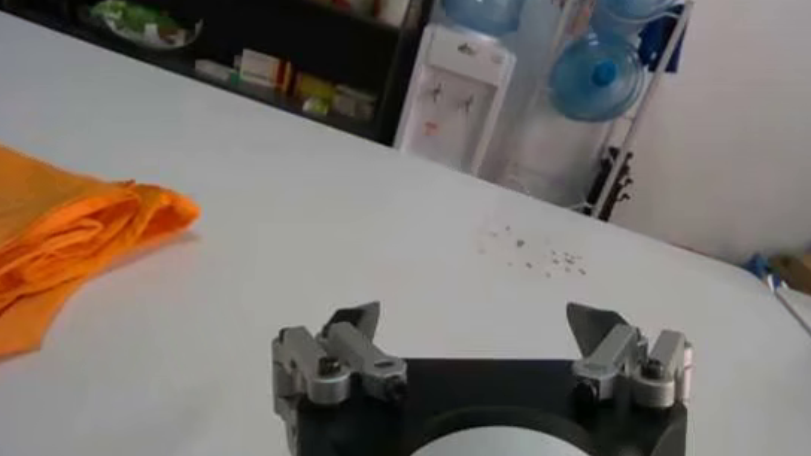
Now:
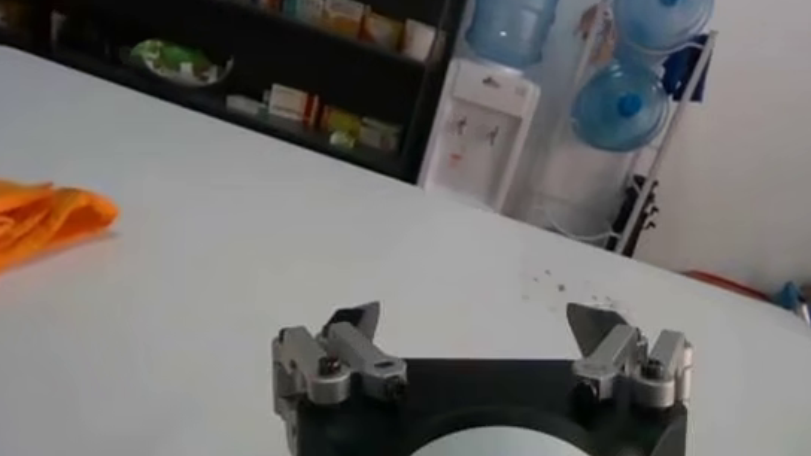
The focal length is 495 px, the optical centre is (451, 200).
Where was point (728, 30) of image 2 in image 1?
[705, 1]
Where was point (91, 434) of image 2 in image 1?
[5, 372]
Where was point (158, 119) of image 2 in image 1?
[108, 71]
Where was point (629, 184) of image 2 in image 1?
[604, 155]
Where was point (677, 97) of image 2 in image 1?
[652, 68]
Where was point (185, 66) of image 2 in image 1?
[150, 28]
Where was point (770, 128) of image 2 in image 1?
[743, 102]
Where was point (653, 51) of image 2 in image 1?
[630, 20]
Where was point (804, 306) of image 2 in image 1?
[769, 276]
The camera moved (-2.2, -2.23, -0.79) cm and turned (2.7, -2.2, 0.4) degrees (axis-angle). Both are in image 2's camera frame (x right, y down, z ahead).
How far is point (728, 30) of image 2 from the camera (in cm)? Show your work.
Same point in image 1: (705, 1)
Lens distortion: small
With the camera's turn undone = (705, 1) rotated by (-2.7, 2.2, -0.4) degrees = (723, 22)
Parallax in y = 22 - 30 = -8 px, too small to triangulate
Depth ~ 167.0 cm
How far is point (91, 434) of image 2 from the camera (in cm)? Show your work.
Same point in image 1: (5, 372)
Lens distortion: small
With the camera's turn undone = (5, 372) rotated by (-2.7, 2.2, -0.4) degrees = (32, 395)
Parallax in x = 32 - 91 = -59 px
Pixels from centre = 32 - 451 = -419 px
Depth = (focal length * move right - pixels from centre * move ahead) / parallax = (495 * (-2.2) - (-419) * (-0.79)) / (-59) = (-1089 - 331.01) / (-59) = -1420.01 / (-59) = 24.1 cm
